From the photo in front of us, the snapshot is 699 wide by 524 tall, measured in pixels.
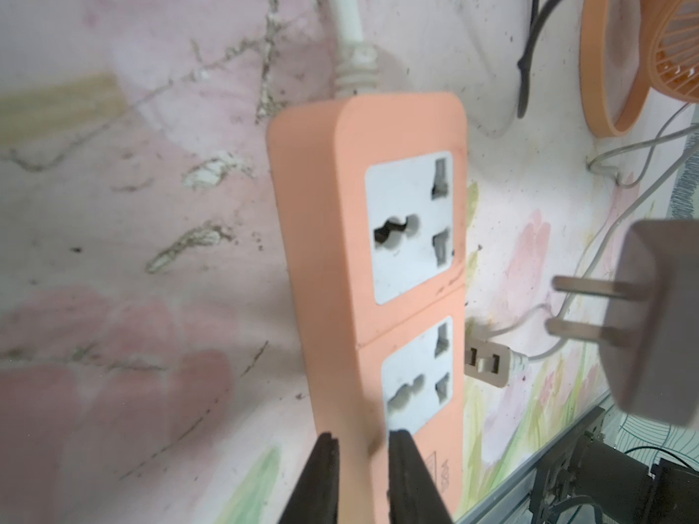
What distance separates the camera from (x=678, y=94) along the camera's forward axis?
219 millimetres

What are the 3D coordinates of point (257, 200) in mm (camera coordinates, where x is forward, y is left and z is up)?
(93, 25, 16)

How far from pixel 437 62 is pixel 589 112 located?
0.524 ft

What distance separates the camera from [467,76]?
137 mm

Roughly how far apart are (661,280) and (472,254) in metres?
0.105

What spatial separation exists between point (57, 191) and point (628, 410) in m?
0.133

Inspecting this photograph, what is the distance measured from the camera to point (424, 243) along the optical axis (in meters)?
0.094

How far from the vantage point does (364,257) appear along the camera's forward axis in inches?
3.18

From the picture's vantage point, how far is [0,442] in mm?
71

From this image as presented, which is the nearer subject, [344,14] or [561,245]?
[344,14]

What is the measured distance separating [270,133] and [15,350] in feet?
0.229

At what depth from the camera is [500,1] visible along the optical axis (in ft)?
0.462

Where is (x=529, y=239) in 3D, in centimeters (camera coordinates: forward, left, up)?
(20.6, -11.5, 1.4)

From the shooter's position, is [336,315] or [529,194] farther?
[529,194]

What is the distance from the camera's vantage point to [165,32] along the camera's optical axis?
0.241ft

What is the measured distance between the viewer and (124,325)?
80mm

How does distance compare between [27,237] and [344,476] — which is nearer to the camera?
[27,237]
